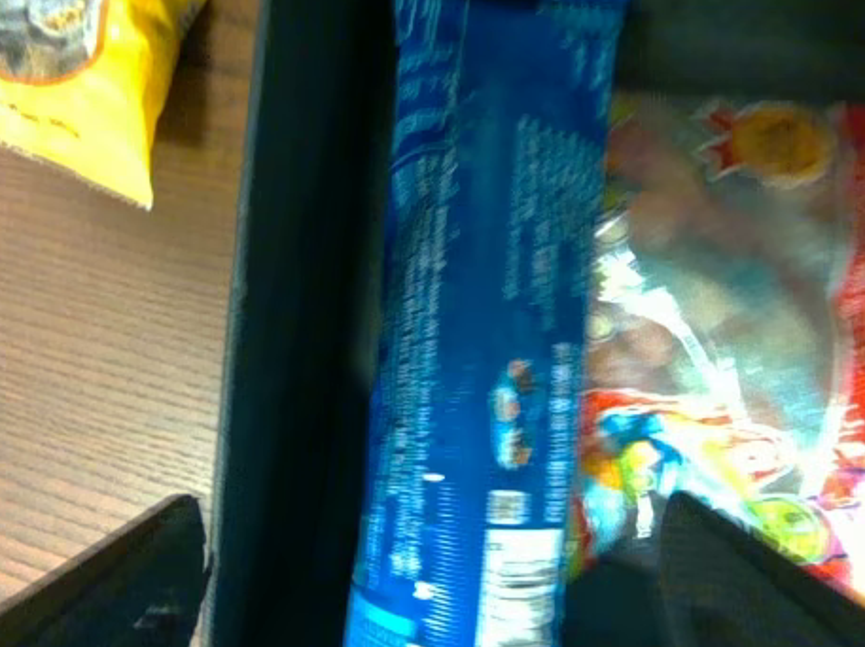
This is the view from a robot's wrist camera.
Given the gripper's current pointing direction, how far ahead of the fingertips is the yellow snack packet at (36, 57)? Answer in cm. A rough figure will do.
11 cm
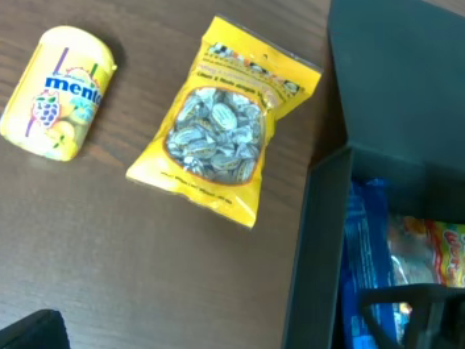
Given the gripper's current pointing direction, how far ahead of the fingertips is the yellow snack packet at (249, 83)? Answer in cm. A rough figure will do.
29 cm
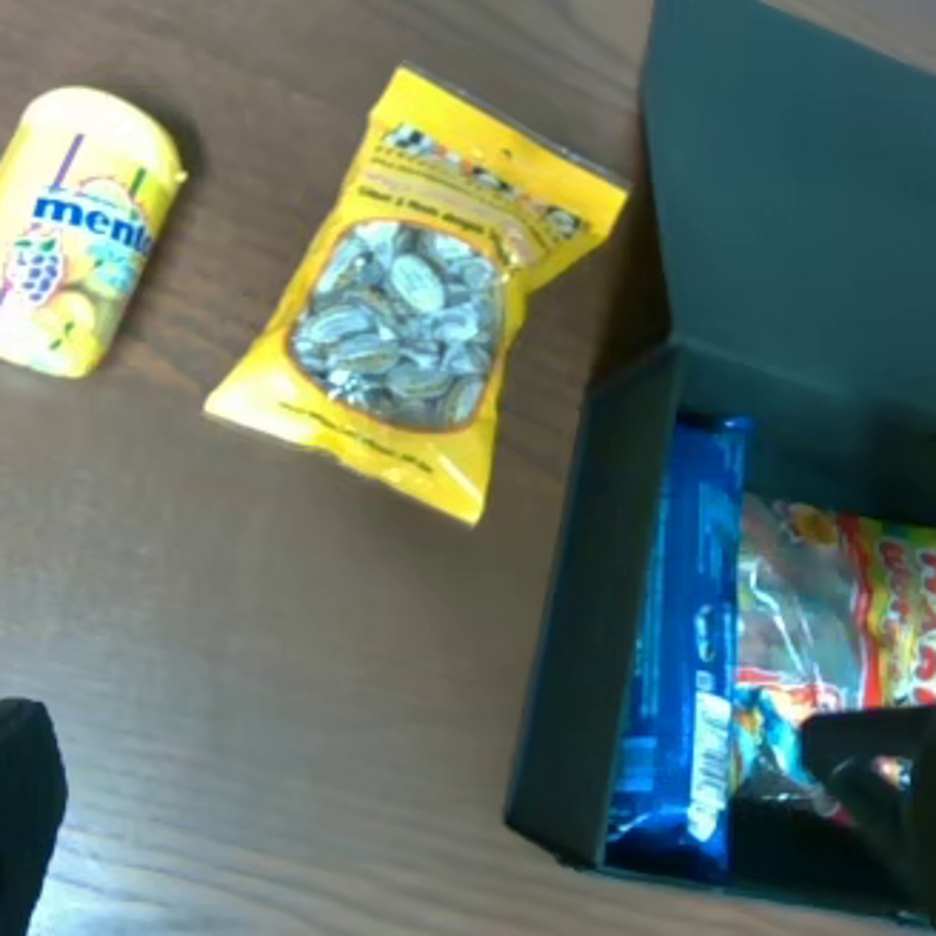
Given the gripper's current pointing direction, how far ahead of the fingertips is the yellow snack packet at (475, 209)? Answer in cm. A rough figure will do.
30 cm
